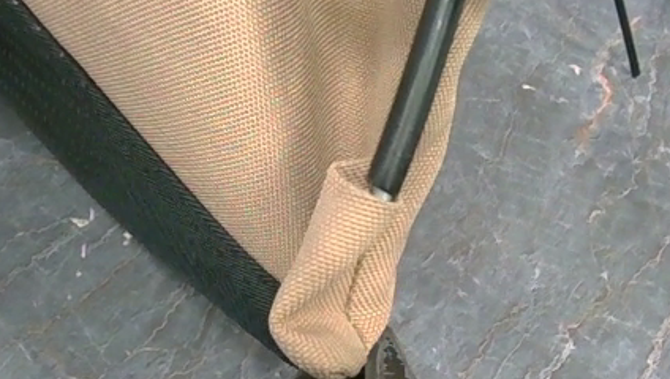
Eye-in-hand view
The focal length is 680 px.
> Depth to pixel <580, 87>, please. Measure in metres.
Its depth is about 0.458 m.
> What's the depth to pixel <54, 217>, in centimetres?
Its depth is about 33.5 cm.
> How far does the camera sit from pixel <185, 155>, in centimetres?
It's 15.3 cm away.
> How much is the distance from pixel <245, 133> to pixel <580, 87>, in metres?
Around 0.369 m.
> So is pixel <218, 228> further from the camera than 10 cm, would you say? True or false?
True
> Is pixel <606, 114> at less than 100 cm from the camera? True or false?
True
